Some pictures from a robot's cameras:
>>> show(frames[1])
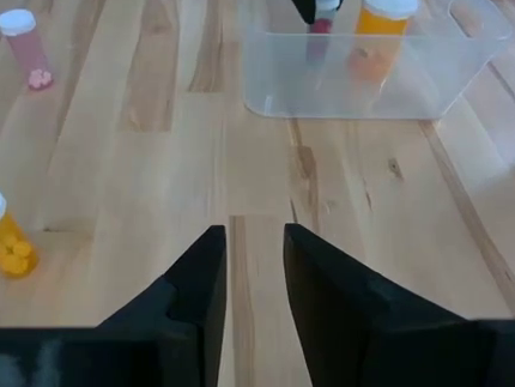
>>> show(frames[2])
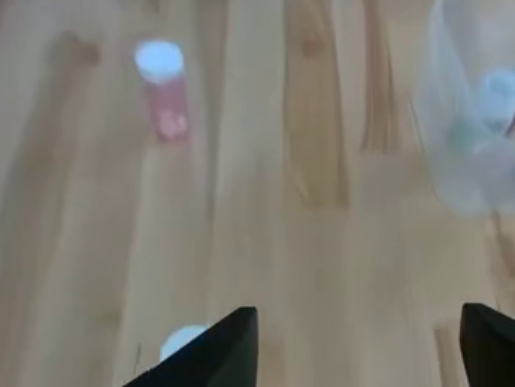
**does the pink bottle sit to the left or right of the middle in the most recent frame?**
left

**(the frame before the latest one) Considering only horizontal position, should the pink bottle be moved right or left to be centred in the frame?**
right

